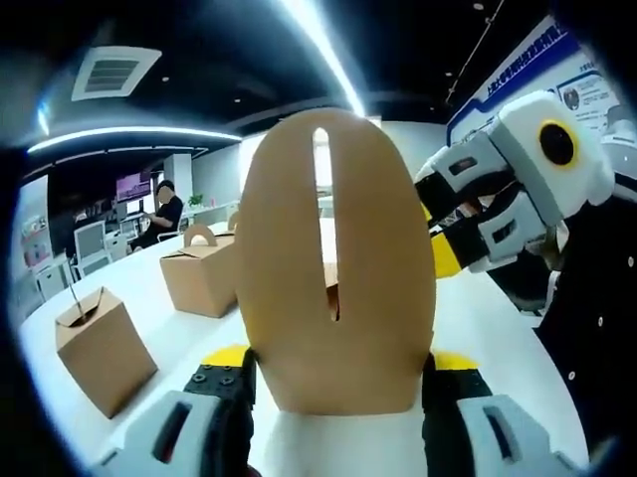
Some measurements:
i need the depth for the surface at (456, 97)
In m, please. approx. 2.350 m
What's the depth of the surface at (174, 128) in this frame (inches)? approx. 103.3 in
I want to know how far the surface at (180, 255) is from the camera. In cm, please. approx. 22.5 cm
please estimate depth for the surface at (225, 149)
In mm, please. approx. 4618 mm
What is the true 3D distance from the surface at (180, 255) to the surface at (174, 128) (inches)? approx. 176.3 in
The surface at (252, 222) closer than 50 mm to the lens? no
